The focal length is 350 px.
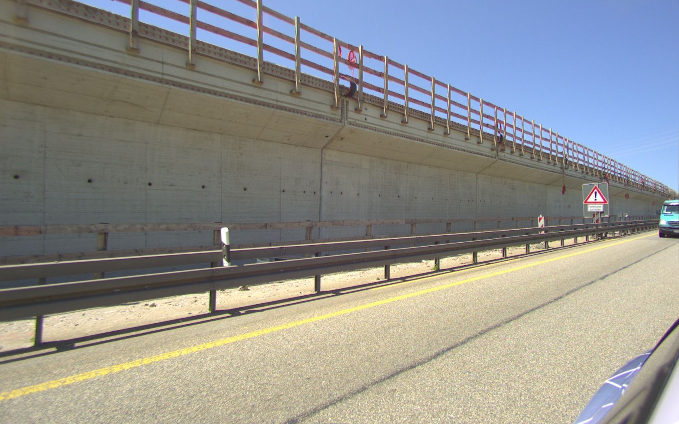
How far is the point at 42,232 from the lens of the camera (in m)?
5.60

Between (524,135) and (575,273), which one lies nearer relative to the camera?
(575,273)

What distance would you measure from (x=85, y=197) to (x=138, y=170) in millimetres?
1151

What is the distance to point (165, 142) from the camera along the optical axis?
8174 millimetres

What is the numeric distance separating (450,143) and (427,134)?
1.57 m

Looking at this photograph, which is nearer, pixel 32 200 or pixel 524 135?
pixel 32 200

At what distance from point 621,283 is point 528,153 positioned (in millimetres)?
13731

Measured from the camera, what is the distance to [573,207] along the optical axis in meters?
27.5

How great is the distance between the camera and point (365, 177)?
12.5 m

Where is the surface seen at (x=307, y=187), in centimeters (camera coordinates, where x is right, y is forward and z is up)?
(-85, 1079, 61)

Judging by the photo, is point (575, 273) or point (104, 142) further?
point (575, 273)

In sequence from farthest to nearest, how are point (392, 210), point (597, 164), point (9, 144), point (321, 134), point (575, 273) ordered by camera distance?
1. point (597, 164)
2. point (392, 210)
3. point (321, 134)
4. point (575, 273)
5. point (9, 144)

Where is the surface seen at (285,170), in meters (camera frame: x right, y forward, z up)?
(-1.44, 10.28, 1.06)

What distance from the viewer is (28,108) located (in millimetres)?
6622

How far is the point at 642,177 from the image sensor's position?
1620 inches

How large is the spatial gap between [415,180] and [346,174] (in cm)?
378

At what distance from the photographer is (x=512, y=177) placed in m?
20.3

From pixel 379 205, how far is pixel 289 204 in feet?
12.7

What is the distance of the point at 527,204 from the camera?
21710 millimetres

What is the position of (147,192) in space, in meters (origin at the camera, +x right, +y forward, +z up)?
(-4.24, 7.92, 0.33)

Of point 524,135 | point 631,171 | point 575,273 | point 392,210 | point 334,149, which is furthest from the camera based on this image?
point 631,171

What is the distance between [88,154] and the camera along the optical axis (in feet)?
23.7

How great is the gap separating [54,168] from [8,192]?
826 mm
